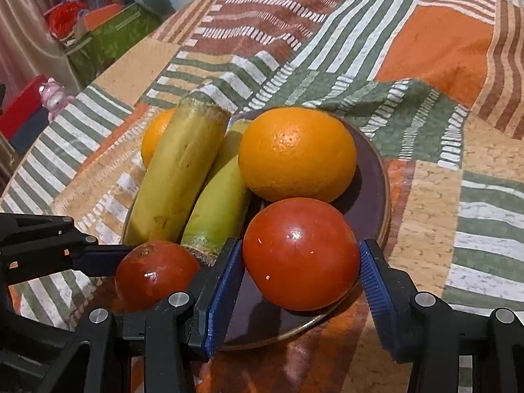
Give the depth of the red tomato located at x=301, y=253 relative to the camera. I need it in centimetres. Answer in JSON.
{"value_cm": 9.9}
Can you estimate how wide the red tomato located at x=301, y=253 actually is, in centimetres? Answer in JSON.
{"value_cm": 4.4}
